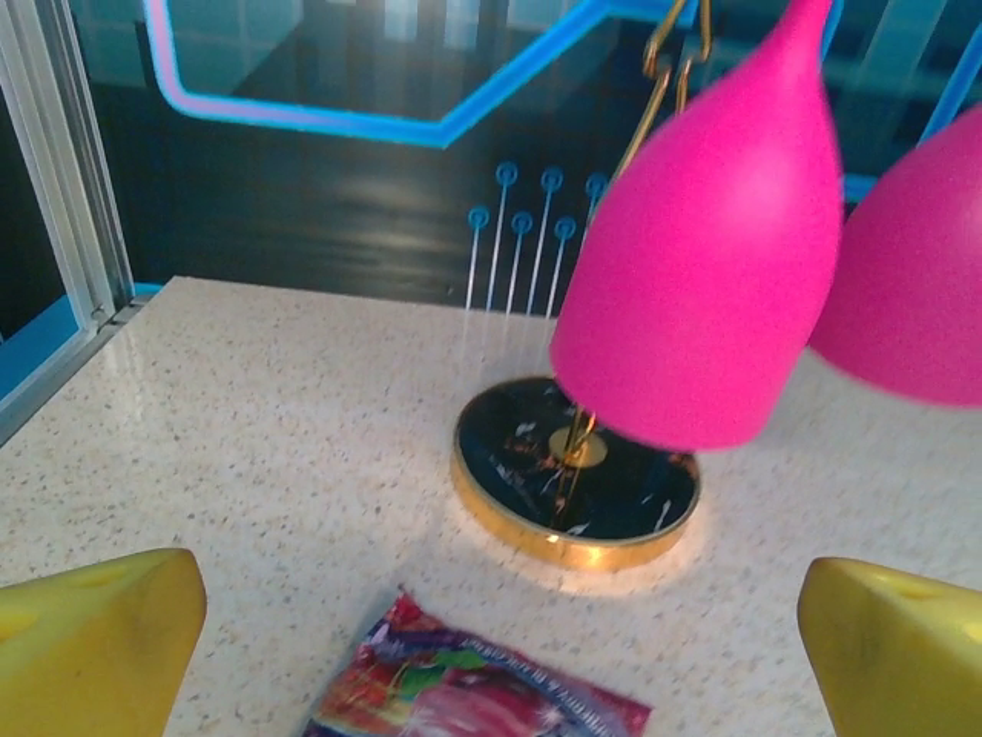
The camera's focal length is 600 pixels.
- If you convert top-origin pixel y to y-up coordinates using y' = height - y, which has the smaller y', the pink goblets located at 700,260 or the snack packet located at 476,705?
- The snack packet
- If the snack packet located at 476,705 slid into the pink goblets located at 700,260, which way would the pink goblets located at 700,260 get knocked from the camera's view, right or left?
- Right
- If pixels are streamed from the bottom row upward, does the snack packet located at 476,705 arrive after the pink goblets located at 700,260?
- No
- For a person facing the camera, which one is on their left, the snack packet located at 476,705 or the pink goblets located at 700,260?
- The pink goblets
